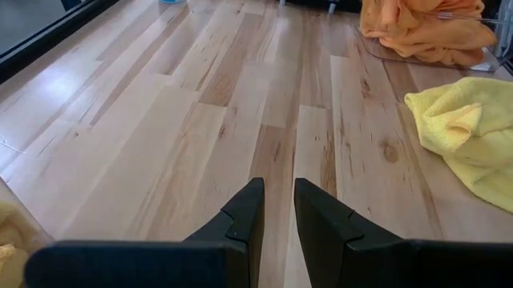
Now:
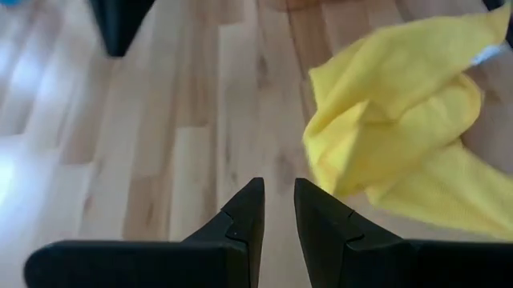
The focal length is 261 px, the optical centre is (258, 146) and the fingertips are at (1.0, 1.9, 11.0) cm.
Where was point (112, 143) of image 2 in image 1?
[245, 99]
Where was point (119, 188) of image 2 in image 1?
[250, 129]
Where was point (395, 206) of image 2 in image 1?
[484, 190]
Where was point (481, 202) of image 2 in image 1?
out of view
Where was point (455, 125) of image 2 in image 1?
out of view
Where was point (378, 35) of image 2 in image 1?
[469, 77]
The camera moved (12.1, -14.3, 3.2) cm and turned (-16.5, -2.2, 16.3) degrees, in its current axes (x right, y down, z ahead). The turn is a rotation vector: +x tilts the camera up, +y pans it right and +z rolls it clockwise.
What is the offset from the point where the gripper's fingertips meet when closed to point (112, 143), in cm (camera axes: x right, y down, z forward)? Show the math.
Match in image 1: (245, 99)
Lens distortion: small
Corrected for the turn = (245, 99) rotated by (16.5, 2.2, -16.3) degrees = (229, 21)
Parallax in y = 21 - 143 = -122 px
Pixels from centre = 21 - 146 = -125 px
Depth = (focal length * move down - pixels from centre * move ahead) / parallax = (261 * (-14.3) - (-125) * 3.2) / (-122) = (-3732.3 - (-400)) / (-122) = -3332.3 / (-122) = 27.3 cm
Right of the camera = (x - centre x) * depth / focal length = (112 - 258) * 27.3 / 261 = -15.3 cm
Down from the camera = (y - centre y) * depth / focal length = (143 - 146) * 27.3 / 261 = -0.3 cm
Offset = (right, down, depth) - fingertips = (-15.3, -0.3, 27.3) - (1.0, 1.9, 11.0) = (-16.3, -2.2, 16.3) cm
Between the fingers? no
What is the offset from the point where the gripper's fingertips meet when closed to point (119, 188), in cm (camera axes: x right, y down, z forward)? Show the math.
Match in image 1: (250, 129)
Lens distortion: small
Corrected for the turn = (250, 129) rotated by (16.5, 2.2, -16.3) degrees = (244, 53)
Parallax in y = 53 - 188 = -135 px
Pixels from centre = 53 - 146 = -93 px
Depth = (focal length * move down - pixels from centre * move ahead) / parallax = (261 * (-14.3) - (-93) * 3.2) / (-135) = (-3732.3 - (-297.6)) / (-135) = -3434.7 / (-135) = 25.4 cm
Right of the camera ~ -13.7 cm
Down from the camera ~ 4.1 cm
Offset = (right, down, depth) - fingertips = (-13.7, 4.1, 25.4) - (1.0, 1.9, 11.0) = (-14.7, 2.2, 14.4) cm
Between the fingers? no
